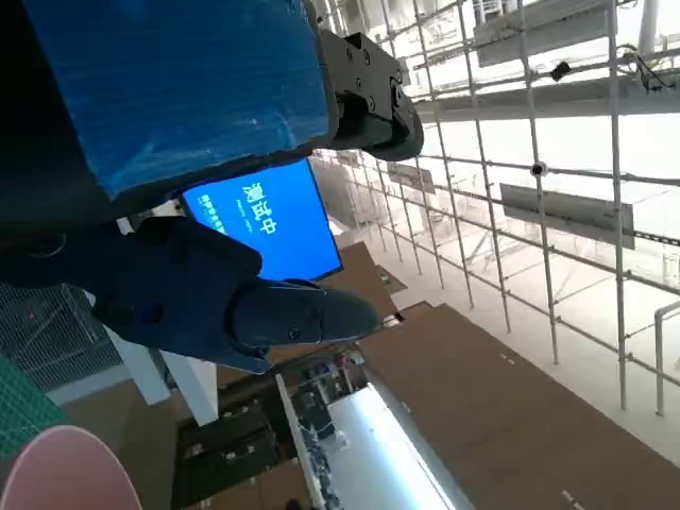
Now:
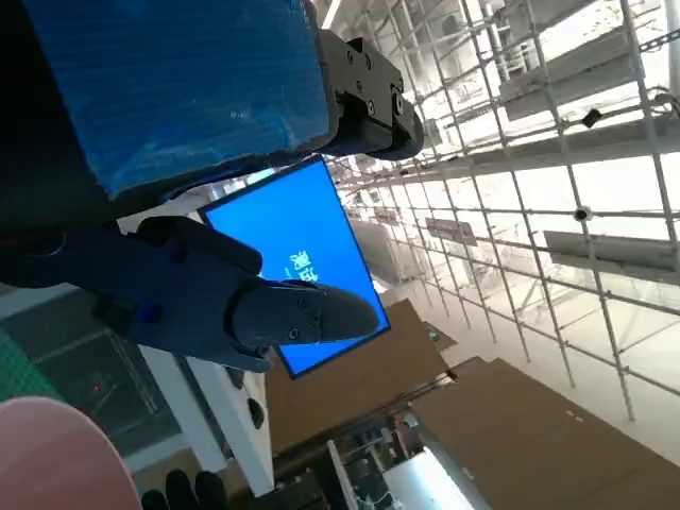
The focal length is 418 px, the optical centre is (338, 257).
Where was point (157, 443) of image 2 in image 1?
[98, 373]
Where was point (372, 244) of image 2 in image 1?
[330, 184]
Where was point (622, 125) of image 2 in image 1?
[587, 82]
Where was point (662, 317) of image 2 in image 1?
[596, 273]
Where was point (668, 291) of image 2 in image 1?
[605, 249]
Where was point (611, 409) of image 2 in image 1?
[539, 354]
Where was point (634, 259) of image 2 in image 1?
[580, 217]
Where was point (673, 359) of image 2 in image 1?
[599, 311]
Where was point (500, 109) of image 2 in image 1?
[472, 54]
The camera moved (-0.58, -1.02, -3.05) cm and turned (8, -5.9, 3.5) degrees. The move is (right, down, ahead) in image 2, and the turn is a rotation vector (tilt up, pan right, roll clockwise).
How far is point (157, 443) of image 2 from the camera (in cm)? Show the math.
In image 1: (98, 373)
Lens distortion: small
With the camera's turn undone = (98, 373) rotated by (-8, 5.9, -3.5) degrees = (151, 444)
Disparity in x = 151 - 157 = -6 px, too small to triangulate
Depth ≈ 110.7 cm
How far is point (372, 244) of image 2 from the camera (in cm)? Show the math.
In image 1: (330, 184)
Lens distortion: small
With the camera's turn undone = (330, 184) rotated by (-8, 5.9, -3.5) degrees = (370, 242)
Disparity in x = 370 - 372 = -2 px, too small to triangulate
Depth ≈ 615.0 cm
